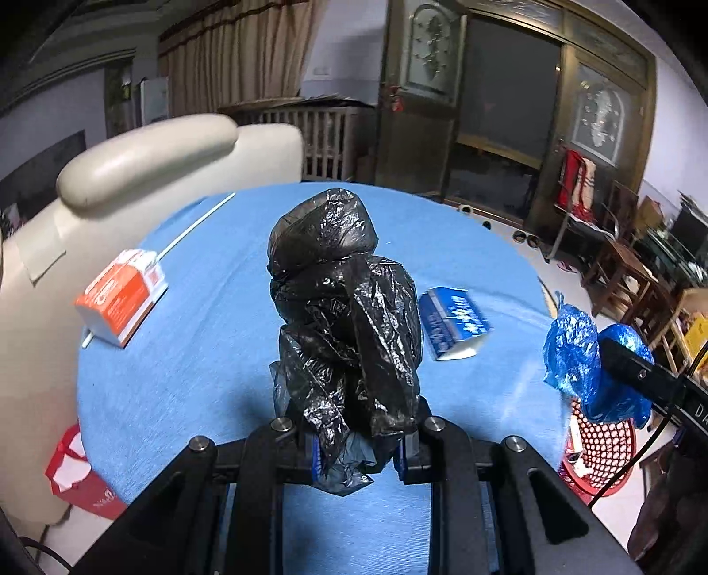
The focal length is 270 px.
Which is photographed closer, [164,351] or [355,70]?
[164,351]

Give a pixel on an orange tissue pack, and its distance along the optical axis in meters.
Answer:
(122, 296), 0.272 meters

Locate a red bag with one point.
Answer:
(75, 478)

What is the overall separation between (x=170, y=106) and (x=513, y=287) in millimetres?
5143

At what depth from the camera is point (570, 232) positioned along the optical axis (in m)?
1.969

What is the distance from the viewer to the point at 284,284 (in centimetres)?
10.6

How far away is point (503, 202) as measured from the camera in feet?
8.052

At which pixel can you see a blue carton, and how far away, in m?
(452, 323), 0.305 m

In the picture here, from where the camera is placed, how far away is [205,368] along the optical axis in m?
0.273

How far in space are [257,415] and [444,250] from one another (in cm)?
43.6

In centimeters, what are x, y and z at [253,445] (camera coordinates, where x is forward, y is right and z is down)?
(6.7, -2.9, 4.1)

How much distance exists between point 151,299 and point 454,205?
8.885 feet

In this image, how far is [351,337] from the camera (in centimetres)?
9.1

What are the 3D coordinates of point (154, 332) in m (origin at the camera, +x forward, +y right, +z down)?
(0.300, -0.273, 0.041)

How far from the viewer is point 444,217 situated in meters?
0.635

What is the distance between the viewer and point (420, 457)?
0.226 ft

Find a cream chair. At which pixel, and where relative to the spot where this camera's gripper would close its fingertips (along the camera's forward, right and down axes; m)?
[146, 163], offset (0.298, -0.472, -0.352)

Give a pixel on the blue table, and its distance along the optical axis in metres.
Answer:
[199, 376], 0.265 metres

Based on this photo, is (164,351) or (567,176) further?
(567,176)

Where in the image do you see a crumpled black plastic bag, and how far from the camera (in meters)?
(345, 318), 0.092 meters

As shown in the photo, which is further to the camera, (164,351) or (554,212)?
(554,212)

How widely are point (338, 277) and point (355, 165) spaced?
231.8cm

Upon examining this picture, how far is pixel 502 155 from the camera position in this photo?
206.6 cm
